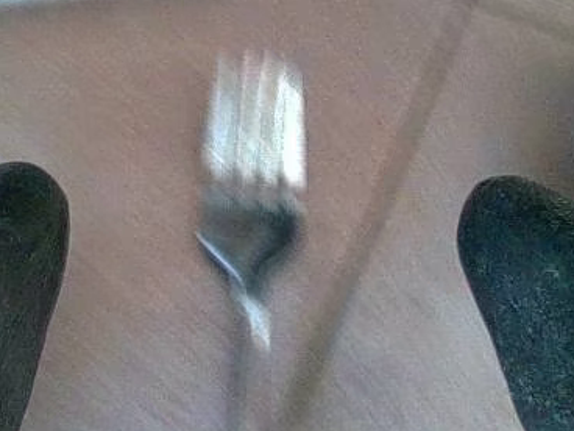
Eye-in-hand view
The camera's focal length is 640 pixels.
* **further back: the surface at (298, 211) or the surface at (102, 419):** the surface at (298, 211)
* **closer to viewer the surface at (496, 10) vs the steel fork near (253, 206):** the steel fork near (253, 206)
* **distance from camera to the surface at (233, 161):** 0.161 m
